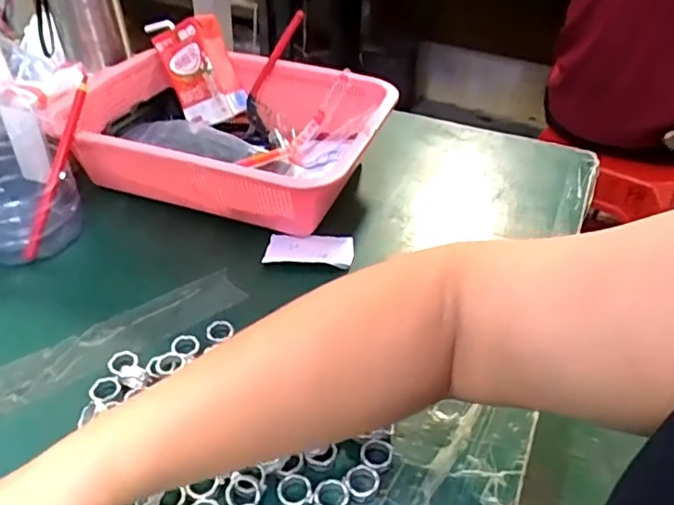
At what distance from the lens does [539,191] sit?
1.948ft

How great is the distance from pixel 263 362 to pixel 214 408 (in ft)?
0.107

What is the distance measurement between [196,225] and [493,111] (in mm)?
2086

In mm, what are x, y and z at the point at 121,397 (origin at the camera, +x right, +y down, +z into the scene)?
(-146, 98, 395)

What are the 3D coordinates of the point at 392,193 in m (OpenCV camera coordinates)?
(0.057, -0.061, 0.603)

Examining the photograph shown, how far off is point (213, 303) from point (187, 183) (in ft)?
0.381

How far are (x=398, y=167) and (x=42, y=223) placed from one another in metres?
0.359

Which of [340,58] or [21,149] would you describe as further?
[340,58]

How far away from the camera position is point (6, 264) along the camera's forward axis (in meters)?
0.496

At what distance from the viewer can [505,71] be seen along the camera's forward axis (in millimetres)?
2122

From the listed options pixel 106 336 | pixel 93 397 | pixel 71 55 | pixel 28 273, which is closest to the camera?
pixel 93 397

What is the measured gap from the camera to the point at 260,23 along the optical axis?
5.438 feet

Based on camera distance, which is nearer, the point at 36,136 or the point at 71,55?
the point at 36,136

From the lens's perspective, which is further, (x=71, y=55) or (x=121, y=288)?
(x=71, y=55)

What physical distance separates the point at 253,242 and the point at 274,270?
46 millimetres

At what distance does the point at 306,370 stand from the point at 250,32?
162.9cm

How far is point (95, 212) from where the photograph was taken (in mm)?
549

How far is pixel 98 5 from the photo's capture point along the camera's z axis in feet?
2.024

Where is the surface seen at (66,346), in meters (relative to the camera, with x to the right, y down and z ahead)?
(-0.200, 0.070, 0.432)

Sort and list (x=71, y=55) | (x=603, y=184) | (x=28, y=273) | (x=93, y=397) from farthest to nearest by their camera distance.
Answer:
(x=603, y=184) → (x=71, y=55) → (x=28, y=273) → (x=93, y=397)

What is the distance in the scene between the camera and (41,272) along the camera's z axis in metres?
0.496

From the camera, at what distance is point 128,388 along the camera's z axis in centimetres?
40.0

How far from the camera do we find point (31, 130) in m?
0.507
